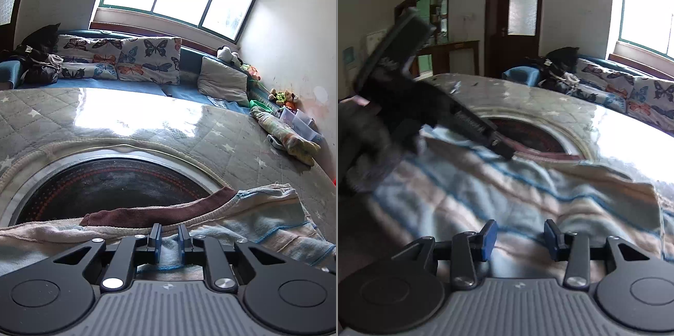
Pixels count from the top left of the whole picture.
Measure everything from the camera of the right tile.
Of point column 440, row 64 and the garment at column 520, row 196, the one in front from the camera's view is the garment at column 520, row 196.
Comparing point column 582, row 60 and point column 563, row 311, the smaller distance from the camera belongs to point column 563, row 311.
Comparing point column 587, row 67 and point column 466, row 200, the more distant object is point column 587, row 67.
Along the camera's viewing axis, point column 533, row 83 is 1.40 meters out.
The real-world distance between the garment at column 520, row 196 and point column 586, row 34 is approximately 2.08 meters.
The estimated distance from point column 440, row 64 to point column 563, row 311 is 3.54 meters.
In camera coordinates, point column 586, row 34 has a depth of 1.50 meters.
